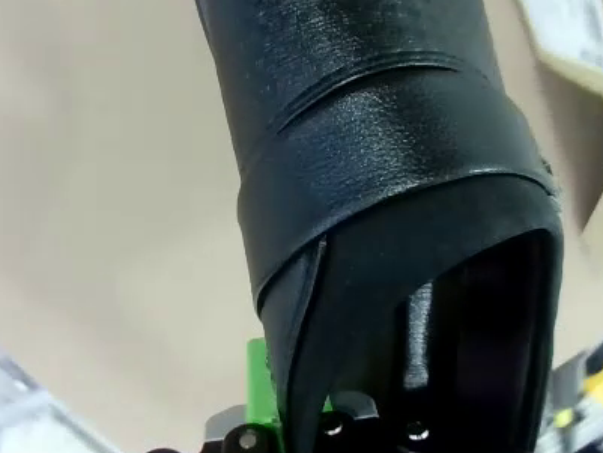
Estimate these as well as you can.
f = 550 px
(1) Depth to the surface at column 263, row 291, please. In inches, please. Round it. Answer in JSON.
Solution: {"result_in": 4}
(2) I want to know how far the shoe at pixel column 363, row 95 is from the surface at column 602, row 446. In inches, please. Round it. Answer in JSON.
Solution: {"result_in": 45}
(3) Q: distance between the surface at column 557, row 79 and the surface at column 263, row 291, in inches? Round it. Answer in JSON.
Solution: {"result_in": 14}
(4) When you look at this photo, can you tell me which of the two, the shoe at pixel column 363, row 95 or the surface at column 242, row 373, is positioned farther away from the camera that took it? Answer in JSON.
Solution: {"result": "surface at column 242, row 373"}
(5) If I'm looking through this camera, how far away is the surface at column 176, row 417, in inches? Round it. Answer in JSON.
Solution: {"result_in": 18}
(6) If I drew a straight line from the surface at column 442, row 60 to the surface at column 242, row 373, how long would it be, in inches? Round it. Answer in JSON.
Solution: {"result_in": 15}
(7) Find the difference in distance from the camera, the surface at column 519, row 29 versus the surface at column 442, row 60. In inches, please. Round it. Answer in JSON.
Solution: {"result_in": 10}
